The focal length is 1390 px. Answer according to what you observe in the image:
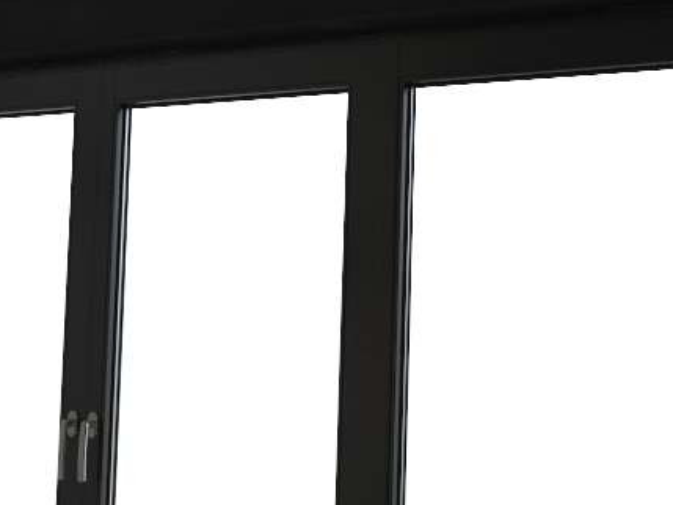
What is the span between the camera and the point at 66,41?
4328 millimetres

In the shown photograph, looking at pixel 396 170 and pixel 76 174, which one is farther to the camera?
pixel 76 174

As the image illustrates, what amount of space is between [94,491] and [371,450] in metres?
0.98

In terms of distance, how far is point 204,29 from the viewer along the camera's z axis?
4026 mm

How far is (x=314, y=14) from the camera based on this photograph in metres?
3.81

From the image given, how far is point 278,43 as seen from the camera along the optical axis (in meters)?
3.94

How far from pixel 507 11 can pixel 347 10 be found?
0.48 m

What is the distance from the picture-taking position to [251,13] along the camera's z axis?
393cm

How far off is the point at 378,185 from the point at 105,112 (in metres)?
1.02

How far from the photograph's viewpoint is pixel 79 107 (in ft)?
14.2

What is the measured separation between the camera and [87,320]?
4263 mm

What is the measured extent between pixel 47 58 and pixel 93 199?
1.59 feet

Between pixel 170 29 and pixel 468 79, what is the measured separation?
0.99m

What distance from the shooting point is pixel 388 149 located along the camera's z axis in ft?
12.1

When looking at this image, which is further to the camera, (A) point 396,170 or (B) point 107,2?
(B) point 107,2

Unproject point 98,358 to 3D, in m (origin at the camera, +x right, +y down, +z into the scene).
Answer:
(-0.71, 0.31, 4.23)

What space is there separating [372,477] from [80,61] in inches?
64.1

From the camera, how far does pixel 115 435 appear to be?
13.9ft

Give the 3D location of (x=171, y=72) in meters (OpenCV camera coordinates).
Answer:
(-0.48, -0.53, 4.14)

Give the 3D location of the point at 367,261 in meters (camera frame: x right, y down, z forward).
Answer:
(0.09, 0.02, 3.71)
